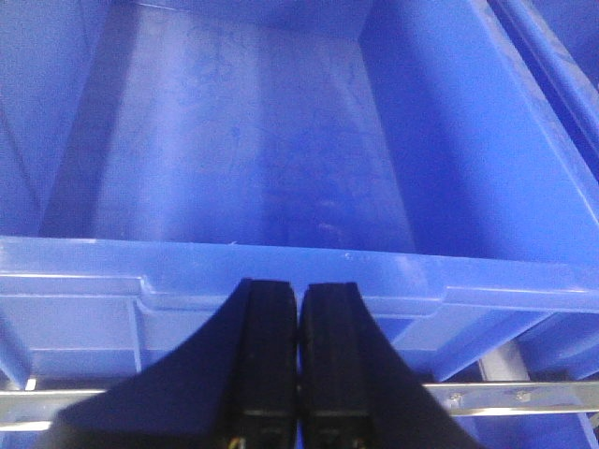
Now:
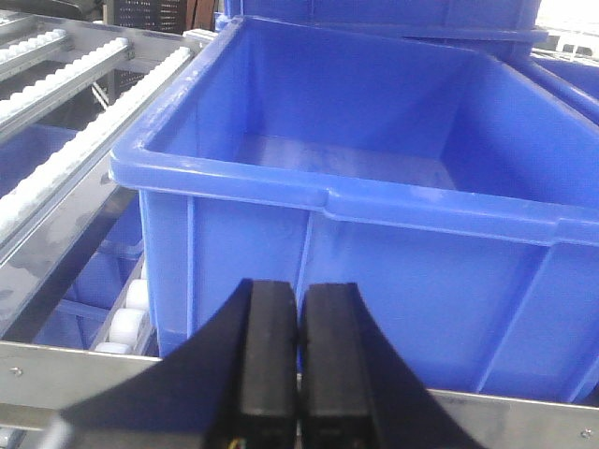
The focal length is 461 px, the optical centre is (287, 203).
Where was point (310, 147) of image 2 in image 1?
[200, 25]
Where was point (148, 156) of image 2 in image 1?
out of view
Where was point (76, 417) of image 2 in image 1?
on the gripper
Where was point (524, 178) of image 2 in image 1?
[437, 107]
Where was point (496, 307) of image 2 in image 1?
hidden
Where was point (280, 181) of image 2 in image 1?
[68, 268]
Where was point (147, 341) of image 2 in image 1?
out of view
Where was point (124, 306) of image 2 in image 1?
out of view
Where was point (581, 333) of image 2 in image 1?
[460, 340]
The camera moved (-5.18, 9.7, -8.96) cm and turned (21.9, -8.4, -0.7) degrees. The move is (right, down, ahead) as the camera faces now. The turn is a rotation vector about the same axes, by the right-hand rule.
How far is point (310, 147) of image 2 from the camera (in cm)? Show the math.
Match in image 1: (200, 25)
Lens distortion: small
Without the rotation = (200, 25) rotated by (-21.9, 8.4, 0.7) degrees = (274, 210)
Parallax in y = 210 - 147 = 63 px
Pixels from centre = 210 - 203 = 7 px
Depth = (focal length · move down - pixels from centre · move ahead) / parallax = (461 · 9.7 - 7 · (-8.96)) / 63 = (4471.7 - (-62.72)) / 63 = 4534.42 / 63 = 72.0 cm
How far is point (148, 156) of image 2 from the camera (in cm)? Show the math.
Match in image 1: out of view, so can't triangulate
Depth by eye ≈ 25.1 cm
